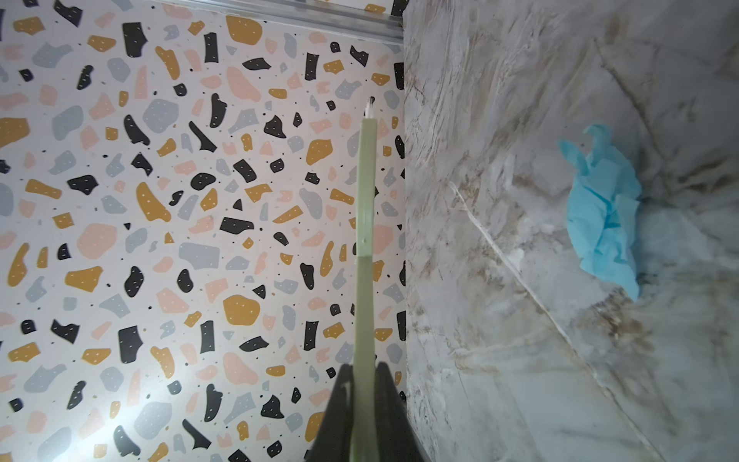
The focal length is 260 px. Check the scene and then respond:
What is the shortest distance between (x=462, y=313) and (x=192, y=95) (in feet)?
1.883

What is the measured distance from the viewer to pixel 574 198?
165mm

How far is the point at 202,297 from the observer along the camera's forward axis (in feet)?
1.568

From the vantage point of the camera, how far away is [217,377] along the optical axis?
47.5 centimetres

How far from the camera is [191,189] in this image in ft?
1.580

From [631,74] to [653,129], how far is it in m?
0.034

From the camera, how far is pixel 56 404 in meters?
0.426

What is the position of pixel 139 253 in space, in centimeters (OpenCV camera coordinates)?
(-40.0, 4.2, 46.2)

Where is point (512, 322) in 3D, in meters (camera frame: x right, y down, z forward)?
(0.132, 0.078, 0.230)

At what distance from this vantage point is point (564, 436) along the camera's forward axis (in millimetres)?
183

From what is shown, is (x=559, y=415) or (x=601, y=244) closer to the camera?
(x=601, y=244)

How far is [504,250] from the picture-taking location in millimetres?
241

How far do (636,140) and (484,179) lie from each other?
12.6 centimetres

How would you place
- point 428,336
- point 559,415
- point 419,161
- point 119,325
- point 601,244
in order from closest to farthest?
point 601,244, point 559,415, point 428,336, point 419,161, point 119,325

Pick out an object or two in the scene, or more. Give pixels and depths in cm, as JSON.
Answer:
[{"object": "brush", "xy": [366, 240], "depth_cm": 12.6}]

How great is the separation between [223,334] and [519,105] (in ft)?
1.806

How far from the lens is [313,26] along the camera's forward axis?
1.719ft

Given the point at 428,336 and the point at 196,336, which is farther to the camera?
the point at 196,336
